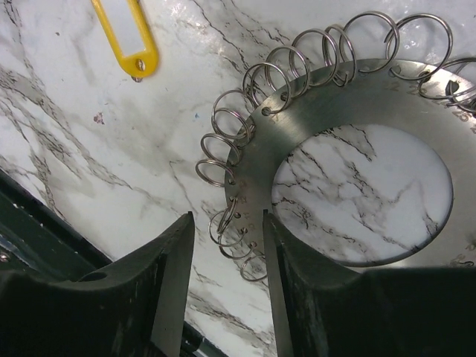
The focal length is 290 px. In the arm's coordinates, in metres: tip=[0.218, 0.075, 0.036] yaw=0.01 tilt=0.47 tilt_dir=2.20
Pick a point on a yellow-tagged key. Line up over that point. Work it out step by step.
Yellow-tagged key: at (121, 16)
Going straight down, the gripper lands at: (240, 195)
Gap right in the image: about -0.057 m
Gap up in the image: about 0.093 m
Image right, in the arm's axes = (cos(yaw), sin(yaw)) = (cos(0.01), sin(0.01)) = (1.000, 0.010)
Image up, in the arm's axes = (-sin(yaw), cos(yaw)) = (-0.010, 1.000)
Move = gap right * image right + gap up * image up = -0.057 * (1.000, 0.010) + 0.093 * (-0.010, 1.000) = (-0.058, 0.092) m
Goal = tip + move = (0.218, 0.075) + (-0.058, 0.092) = (0.160, 0.167) m
Length of the move = sqrt((-0.058)^2 + 0.092^2) = 0.109 m
Lined up before the move (within 0.02 m)? 0.109 >= 0.02, so no
